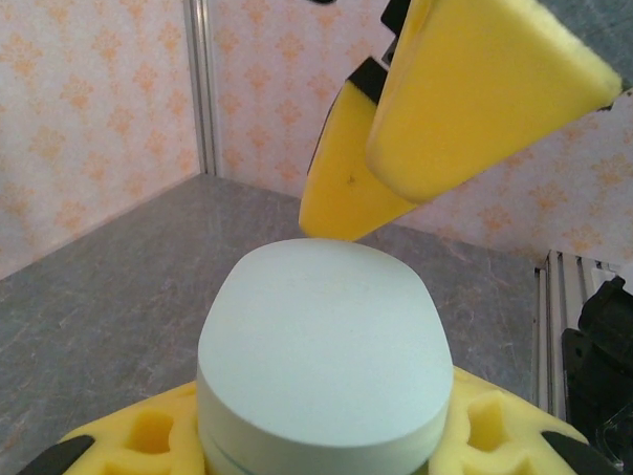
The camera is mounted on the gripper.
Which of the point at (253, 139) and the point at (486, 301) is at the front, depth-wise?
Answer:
point at (486, 301)
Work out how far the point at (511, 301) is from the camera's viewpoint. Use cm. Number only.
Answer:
60.4
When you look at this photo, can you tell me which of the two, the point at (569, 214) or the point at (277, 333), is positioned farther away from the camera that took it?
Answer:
point at (569, 214)
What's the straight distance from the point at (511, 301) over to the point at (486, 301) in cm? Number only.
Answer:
3.8
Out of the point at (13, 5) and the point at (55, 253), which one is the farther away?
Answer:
point at (55, 253)
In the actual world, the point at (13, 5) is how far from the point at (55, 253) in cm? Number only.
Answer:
35.1
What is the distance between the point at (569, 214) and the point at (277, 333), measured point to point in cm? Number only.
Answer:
76.0
